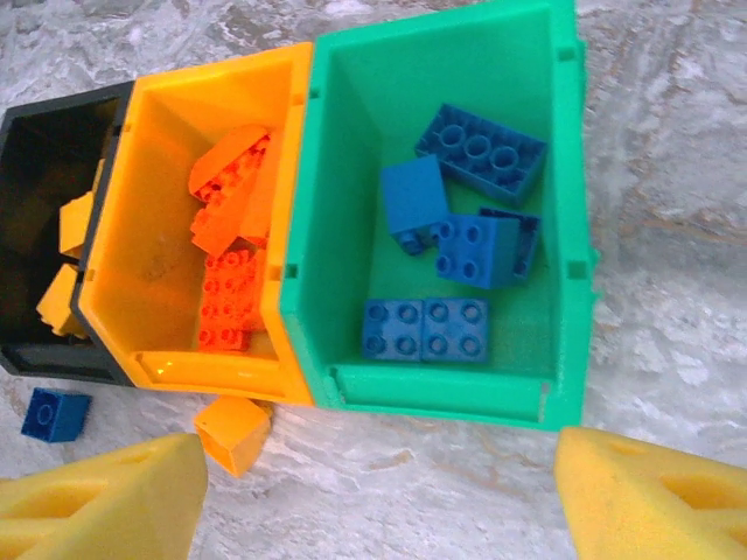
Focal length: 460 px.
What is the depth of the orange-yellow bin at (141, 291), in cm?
25.6
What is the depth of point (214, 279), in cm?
28.7
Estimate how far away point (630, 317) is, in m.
0.217
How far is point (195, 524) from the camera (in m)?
0.090
